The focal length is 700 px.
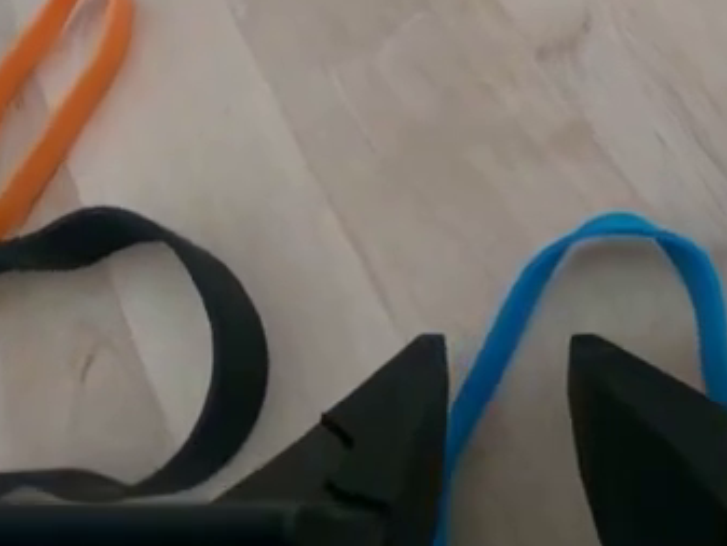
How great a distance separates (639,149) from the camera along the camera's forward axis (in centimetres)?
11.6

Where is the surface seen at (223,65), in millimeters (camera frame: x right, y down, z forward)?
(-29, -44, 150)

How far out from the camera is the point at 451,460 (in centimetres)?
11.4

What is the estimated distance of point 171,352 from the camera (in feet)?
0.453

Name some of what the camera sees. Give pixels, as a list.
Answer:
- orange band (14,117)
- black band (70,346)
- thin blue rubber band (607,270)

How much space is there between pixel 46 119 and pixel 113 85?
0.018 metres

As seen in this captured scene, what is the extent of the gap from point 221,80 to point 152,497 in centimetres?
8.3

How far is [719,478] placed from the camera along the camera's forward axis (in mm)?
61

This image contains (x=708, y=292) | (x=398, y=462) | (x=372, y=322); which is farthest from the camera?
(x=372, y=322)

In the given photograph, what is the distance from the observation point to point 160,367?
138 mm

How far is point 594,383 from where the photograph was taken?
0.089 m

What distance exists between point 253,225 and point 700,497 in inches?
3.83

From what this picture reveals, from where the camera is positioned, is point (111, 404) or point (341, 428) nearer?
point (341, 428)

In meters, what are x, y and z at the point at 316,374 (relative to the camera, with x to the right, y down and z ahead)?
(-0.008, 0.018, 0.127)

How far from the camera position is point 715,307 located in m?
0.104

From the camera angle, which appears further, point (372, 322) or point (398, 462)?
point (372, 322)

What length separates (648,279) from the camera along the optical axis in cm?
11.1

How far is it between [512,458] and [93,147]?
109mm
